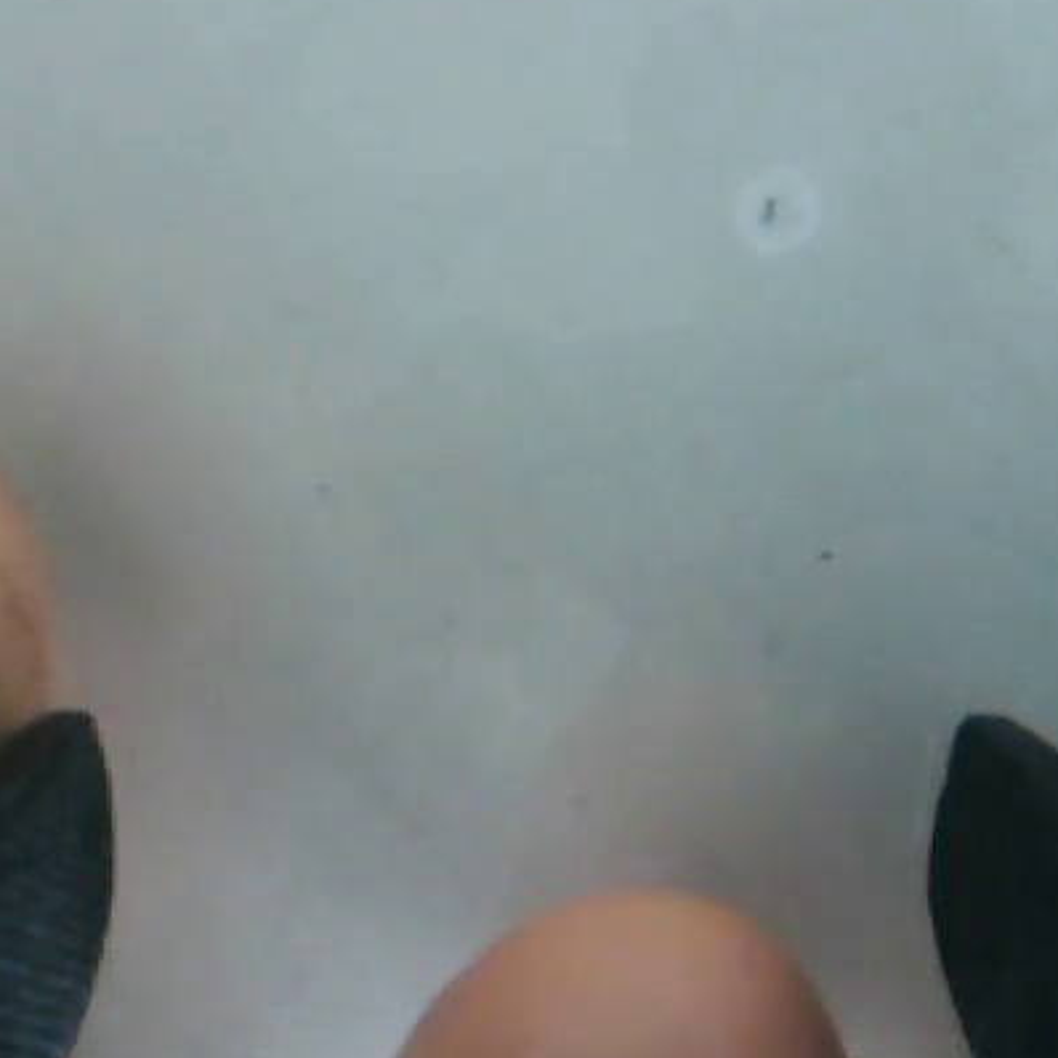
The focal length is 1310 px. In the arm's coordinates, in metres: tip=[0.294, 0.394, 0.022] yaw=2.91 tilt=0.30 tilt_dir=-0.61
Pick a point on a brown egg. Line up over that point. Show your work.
Brown egg: at (636, 1019)
Spot straight below the gripper: (582, 720)
Offset right in the image ~ 0.013 m
Offset up in the image ~ -0.007 m
Image right, in the arm's axes = (cos(yaw), sin(yaw)) = (cos(2.91), sin(2.91)) = (-0.973, 0.230)
Image up, in the arm's axes = (-sin(yaw), cos(yaw)) = (-0.230, -0.973)
Move = offset right * image right + offset up * image up = 0.013 * (-0.973, 0.230) + (-0.007) * (-0.230, -0.973) = (-0.011, 0.010) m
Goal = tip + move = (0.294, 0.394) + (-0.011, 0.010) = (0.283, 0.404) m
Distance to move = sqrt((-0.011)**2 + 0.010**2) = 0.015 m
Lined up before the move (within 0.02 m)? 0.015 < 0.02, so yes
